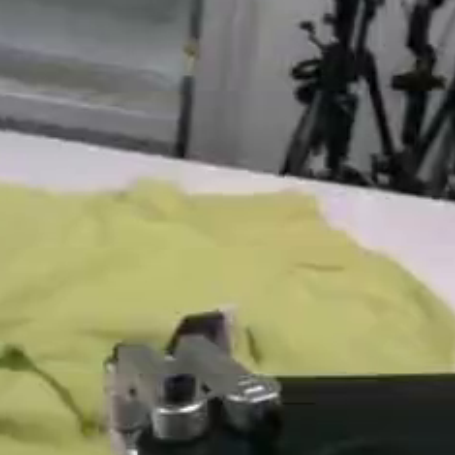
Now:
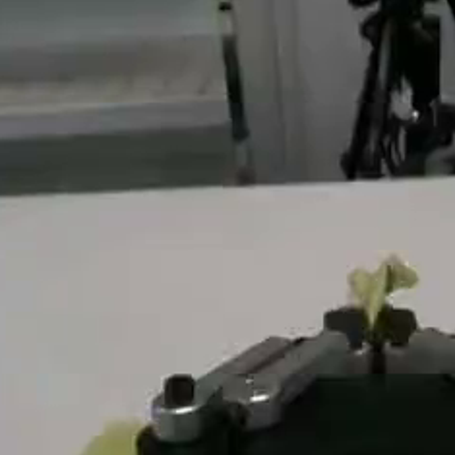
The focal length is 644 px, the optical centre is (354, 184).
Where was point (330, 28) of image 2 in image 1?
[271, 93]
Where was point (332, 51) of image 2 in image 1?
[269, 114]
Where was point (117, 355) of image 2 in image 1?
[85, 222]
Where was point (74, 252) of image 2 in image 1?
[57, 171]
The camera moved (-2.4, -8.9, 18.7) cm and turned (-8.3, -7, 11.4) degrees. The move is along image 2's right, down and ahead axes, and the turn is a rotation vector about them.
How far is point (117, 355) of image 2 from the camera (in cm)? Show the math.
In image 1: (85, 222)
Lens distortion: small
Without the rotation = (85, 222) rotated by (8.3, 7, -11.4) degrees = (177, 172)
Disparity in y = 172 − 355 = -183 px
Pixels from centre = 172 − 184 = -12 px
Depth = (focal length × move down − pixels from centre × move ahead) / disparity = (644 × (-8.9) − (-12) × 18.7) / (-183) = (-5731.6 − (-224.4)) / (-183) = -5507.2 / (-183) = 30.1 cm
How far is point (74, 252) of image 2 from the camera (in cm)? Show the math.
In image 1: (57, 171)
Lens distortion: small
Without the rotation = (57, 171) rotated by (8.3, 7, -11.4) degrees = (140, 130)
Disparity in y = 130 − 252 = -122 px
Pixels from centre = 130 − 184 = -54 px
Depth = (focal length × move down − pixels from centre × move ahead) / disparity = (644 × (-8.9) − (-54) × 18.7) / (-122) = (-5731.6 − (-1009.8)) / (-122) = -4721.8 / (-122) = 38.7 cm
